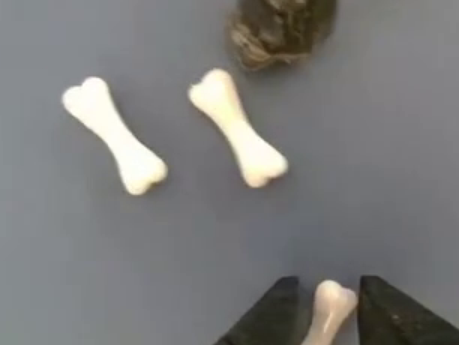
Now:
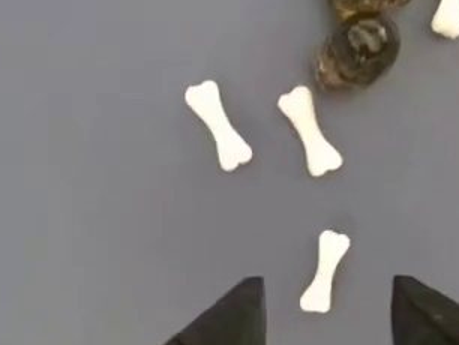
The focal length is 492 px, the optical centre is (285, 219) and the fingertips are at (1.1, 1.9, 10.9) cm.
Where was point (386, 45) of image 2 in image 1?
out of view
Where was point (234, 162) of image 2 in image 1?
[144, 183]
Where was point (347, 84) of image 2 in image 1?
[275, 56]
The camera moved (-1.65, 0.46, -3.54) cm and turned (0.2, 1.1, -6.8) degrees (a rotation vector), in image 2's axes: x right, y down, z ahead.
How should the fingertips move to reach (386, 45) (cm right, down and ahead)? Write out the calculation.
In image 1: out of view, so can't triangulate
Depth by eye ≈ 12.0 cm
Right of the camera = (x − centre x) × depth ÷ focal length = (386 − 285) × 12.0 ÷ 492 = 2.5 cm
Down from the camera = (y − centre y) × depth ÷ focal length = (45 − 219) × 12.0 ÷ 492 = -4.2 cm
Offset = (right, down, depth) − fingertips = (2.5, -4.2, 12.0) − (1.1, 1.9, 10.9) = (1.4, -6.1, 1.1) cm
Would closing now pinch that exact spot? no
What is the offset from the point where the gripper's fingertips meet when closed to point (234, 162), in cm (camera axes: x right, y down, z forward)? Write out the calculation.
In image 1: (144, 183)
Lens distortion: small
With the camera's turn undone = (144, 183) rotated by (-0.2, -1.1, 6.8) degrees = (139, 167)
Disparity in x = 139 − 234 = -95 px
Pixels from centre = 139 − 285 = -146 px
Depth = (focal length × move right − pixels from centre × move ahead) ÷ disparity = (492 × (-1.65) − (-146) × (-3.54)) ÷ (-95) = (-811.8 − 516.84) ÷ (-95) = -1328.64 ÷ (-95) = 14.0 cm
Right of the camera = (x − centre x) × depth ÷ focal length = (234 − 285) × 14.0 ÷ 492 = -1.5 cm
Down from the camera = (y − centre y) × depth ÷ focal length = (162 − 219) × 14.0 ÷ 492 = -1.6 cm
Offset = (right, down, depth) − fingertips = (-1.5, -1.6, 14.0) − (1.1, 1.9, 10.9) = (-2.6, -3.5, 3.1) cm
Would closing now pinch that exact spot? no
